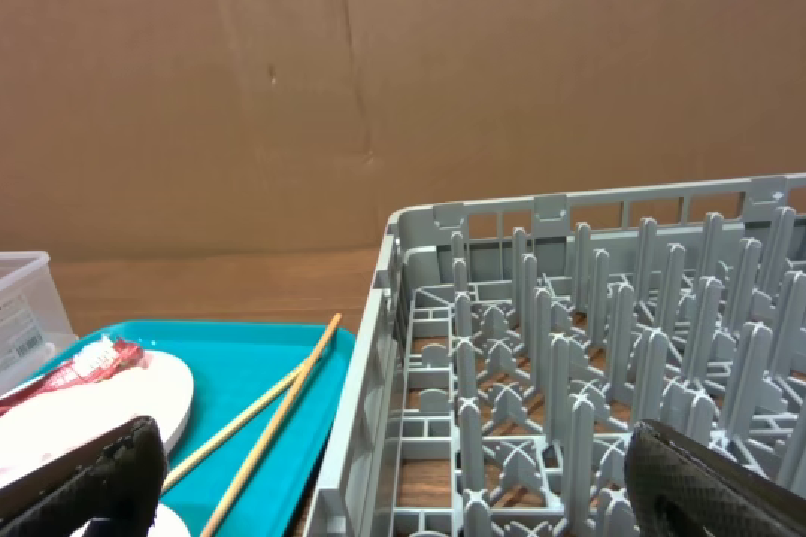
Input: Suppose the chopstick at pixel (266, 437) stays put and the red snack wrapper at pixel (70, 375) is blown away from it. Would the red snack wrapper at pixel (70, 375) drift to the right in the photo?
[A] yes [B] no
Output: [B] no
Input: Taking rightward in the camera view as positive, is the sideways position of the chopstick at pixel (266, 437) minus that of the gripper positive or negative?
[A] positive [B] negative
Output: [B] negative
